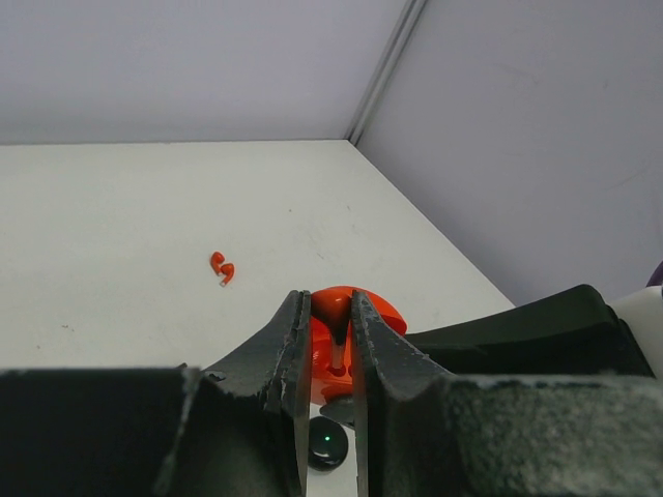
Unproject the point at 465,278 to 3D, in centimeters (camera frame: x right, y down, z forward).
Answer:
(22.7, 4.3, 69.0)

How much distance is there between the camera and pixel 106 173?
538 mm

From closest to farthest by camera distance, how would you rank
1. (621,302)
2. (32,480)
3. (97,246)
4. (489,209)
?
1. (32,480)
2. (621,302)
3. (97,246)
4. (489,209)

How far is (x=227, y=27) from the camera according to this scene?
58.8 centimetres

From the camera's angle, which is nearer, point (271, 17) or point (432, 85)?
point (271, 17)

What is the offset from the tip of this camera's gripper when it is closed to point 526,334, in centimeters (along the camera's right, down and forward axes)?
(8.5, 1.8, 2.6)

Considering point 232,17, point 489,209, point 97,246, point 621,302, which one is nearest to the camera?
point 621,302

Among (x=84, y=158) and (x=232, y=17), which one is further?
(x=232, y=17)

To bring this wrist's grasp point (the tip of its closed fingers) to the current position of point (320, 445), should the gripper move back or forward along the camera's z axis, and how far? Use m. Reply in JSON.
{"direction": "forward", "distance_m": 0.219}

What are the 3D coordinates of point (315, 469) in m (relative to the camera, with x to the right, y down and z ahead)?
(-0.015, 0.200, 0.371)

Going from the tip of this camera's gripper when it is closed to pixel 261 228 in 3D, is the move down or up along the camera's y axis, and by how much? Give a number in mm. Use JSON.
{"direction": "up", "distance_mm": 53}

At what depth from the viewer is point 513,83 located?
2.183ft

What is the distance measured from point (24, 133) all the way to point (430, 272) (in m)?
0.614

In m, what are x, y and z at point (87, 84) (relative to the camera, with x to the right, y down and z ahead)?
(-0.325, -0.223, 0.533)

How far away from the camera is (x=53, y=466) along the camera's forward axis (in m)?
0.030

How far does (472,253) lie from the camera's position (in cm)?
76.6

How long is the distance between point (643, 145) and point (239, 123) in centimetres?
62.7

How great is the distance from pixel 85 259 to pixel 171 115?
302 mm

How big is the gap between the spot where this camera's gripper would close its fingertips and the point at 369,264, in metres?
0.472

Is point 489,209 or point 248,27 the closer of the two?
point 248,27

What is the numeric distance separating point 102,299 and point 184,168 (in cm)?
26.7

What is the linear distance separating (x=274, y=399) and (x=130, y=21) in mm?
597

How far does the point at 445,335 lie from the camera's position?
0.184m

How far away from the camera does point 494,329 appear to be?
0.182 meters

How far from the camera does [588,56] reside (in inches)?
22.95

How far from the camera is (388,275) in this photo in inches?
24.20
